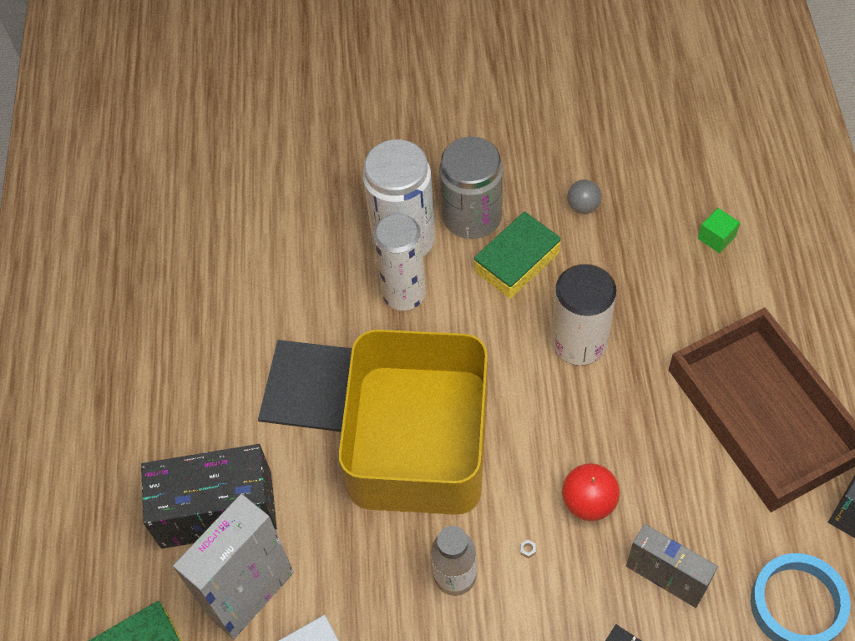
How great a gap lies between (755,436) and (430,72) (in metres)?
0.658

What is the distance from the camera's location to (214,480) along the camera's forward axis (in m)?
1.259

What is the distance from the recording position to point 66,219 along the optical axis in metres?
1.535

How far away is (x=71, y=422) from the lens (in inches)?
54.66

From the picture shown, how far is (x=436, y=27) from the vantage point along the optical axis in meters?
1.672

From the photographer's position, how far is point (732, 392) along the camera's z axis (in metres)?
1.365

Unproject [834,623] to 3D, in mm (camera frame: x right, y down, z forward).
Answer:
(409, 305, 1208)

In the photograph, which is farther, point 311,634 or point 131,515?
point 131,515

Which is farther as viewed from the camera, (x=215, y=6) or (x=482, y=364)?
(x=215, y=6)

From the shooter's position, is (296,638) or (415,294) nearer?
(296,638)

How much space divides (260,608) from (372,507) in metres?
0.160

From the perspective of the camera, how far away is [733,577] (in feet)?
4.139

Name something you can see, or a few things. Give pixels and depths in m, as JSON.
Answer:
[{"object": "tile", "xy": [306, 386], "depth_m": 1.392}, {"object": "can", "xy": [400, 261], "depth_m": 1.345}]

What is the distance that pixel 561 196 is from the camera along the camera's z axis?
151.7cm

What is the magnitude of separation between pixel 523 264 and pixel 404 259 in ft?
0.542

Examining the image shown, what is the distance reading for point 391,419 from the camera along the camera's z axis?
1.368m

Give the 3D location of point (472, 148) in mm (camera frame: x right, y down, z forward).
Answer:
(53, -202, 1413)

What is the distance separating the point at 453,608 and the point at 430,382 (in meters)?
0.266
